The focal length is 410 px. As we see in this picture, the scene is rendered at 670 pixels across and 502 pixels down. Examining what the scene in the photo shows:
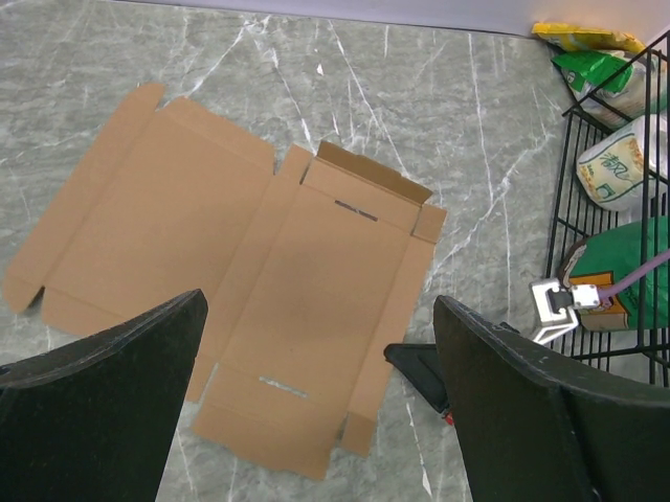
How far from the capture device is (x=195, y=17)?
50.5cm

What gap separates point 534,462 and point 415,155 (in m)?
0.493

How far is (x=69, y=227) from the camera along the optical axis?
380 millimetres

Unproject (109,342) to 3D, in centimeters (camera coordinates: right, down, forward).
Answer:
(-5.2, 2.1, 9.4)

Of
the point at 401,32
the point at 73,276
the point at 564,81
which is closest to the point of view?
the point at 73,276

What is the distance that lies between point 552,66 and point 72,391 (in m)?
0.818

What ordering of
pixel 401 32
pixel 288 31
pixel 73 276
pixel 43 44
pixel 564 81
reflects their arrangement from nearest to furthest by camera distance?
pixel 73 276, pixel 43 44, pixel 288 31, pixel 401 32, pixel 564 81

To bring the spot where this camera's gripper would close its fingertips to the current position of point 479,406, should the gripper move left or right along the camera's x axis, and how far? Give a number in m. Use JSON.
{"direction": "right", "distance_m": 0.042}

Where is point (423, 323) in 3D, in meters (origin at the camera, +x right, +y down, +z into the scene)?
(0.099, 0.077, 0.453)

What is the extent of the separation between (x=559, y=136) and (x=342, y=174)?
378 millimetres

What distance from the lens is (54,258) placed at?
36.8 cm

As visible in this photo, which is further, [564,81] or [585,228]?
[564,81]

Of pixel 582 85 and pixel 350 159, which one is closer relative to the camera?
pixel 350 159

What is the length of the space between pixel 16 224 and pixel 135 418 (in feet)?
1.204

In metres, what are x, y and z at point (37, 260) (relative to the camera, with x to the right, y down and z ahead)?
(-0.265, 0.007, 0.363)

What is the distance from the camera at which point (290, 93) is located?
1.665ft

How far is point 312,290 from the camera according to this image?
42.8cm

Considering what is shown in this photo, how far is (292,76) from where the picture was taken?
51.8cm

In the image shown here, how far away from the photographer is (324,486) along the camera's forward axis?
368 mm

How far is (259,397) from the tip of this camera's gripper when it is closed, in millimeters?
264

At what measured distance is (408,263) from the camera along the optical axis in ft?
1.554

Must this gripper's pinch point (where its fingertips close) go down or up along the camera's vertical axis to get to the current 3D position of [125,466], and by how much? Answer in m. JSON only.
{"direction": "down", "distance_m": 0.032}

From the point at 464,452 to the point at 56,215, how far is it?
1.343 feet

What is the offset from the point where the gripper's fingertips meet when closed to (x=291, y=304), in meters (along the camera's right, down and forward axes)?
(-0.037, 0.034, 0.267)

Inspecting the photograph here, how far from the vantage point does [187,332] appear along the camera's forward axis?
0.434 ft

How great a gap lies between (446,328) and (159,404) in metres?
0.088

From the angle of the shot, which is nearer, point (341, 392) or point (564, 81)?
point (341, 392)
